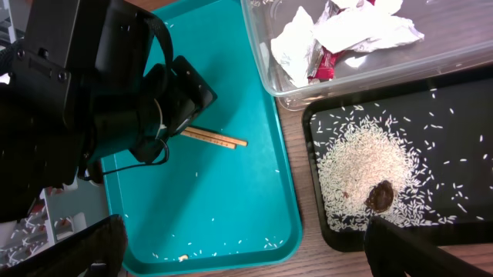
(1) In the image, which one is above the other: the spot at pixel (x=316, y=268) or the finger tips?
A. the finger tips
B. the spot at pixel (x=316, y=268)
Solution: A. the finger tips
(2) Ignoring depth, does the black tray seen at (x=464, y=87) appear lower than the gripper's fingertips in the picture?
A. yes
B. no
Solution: B. no
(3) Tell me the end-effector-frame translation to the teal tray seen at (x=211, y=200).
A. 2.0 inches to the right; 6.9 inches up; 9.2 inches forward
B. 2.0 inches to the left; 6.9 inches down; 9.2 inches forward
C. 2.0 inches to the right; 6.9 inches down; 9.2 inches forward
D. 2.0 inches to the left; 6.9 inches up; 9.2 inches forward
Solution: B. 2.0 inches to the left; 6.9 inches down; 9.2 inches forward
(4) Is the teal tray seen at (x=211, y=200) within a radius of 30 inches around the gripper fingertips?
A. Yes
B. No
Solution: A. Yes
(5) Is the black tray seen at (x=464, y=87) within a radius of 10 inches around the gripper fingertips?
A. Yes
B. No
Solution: B. No
